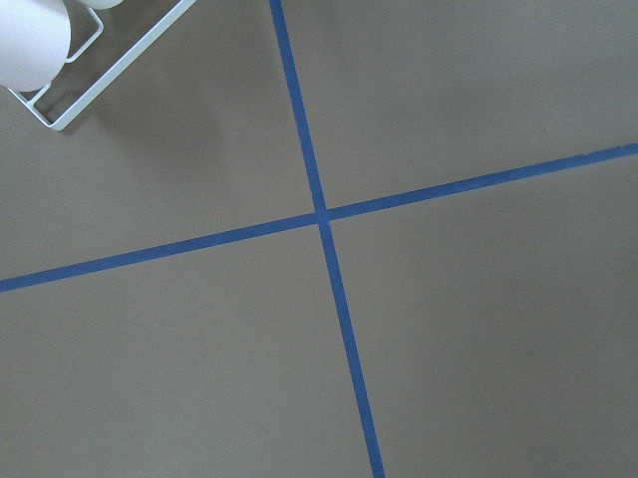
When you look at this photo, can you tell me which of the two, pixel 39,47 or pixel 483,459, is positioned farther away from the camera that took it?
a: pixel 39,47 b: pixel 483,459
b: pixel 483,459
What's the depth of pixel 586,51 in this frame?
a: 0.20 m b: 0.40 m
b: 0.40 m
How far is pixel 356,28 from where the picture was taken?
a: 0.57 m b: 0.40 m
b: 0.40 m
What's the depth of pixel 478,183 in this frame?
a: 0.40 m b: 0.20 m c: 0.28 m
a: 0.40 m
